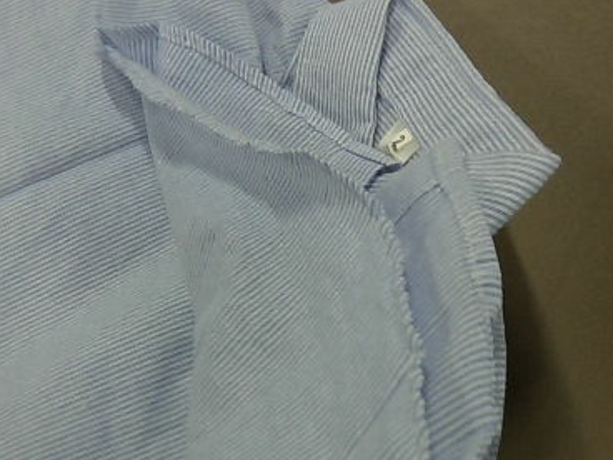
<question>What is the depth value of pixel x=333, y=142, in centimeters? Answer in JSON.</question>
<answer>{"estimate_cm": 31.0}</answer>
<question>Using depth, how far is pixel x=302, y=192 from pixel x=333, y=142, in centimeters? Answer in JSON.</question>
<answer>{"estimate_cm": 3.1}</answer>
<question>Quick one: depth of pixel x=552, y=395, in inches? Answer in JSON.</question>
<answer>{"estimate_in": 12.2}</answer>
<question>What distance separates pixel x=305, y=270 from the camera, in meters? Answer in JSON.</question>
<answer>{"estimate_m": 0.280}</answer>
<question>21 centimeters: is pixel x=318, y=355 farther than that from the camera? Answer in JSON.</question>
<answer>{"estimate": true}</answer>
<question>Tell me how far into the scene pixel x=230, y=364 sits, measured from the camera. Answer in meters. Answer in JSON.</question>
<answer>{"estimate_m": 0.287}</answer>
